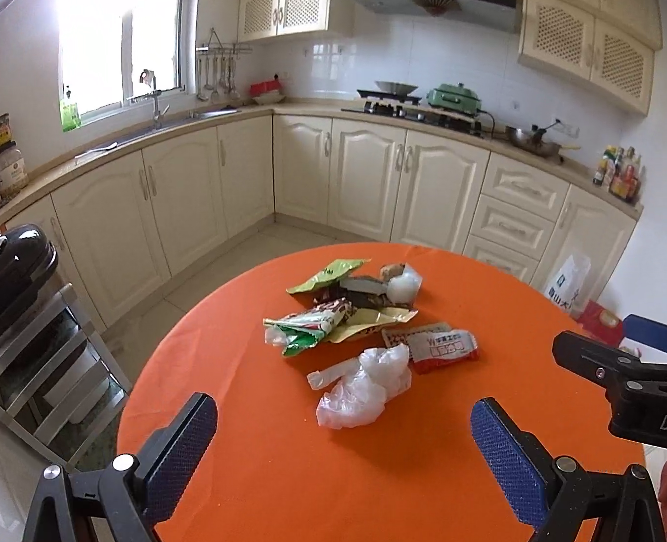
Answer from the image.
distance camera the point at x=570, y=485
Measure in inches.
roughly 2.1 inches

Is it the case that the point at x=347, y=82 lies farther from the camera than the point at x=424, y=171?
yes

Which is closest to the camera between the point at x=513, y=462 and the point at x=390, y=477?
the point at x=513, y=462

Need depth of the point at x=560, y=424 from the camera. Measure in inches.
roughly 9.6 inches

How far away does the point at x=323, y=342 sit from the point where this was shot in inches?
roughly 13.4 inches

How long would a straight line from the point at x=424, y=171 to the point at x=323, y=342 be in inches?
roughly 59.4 inches

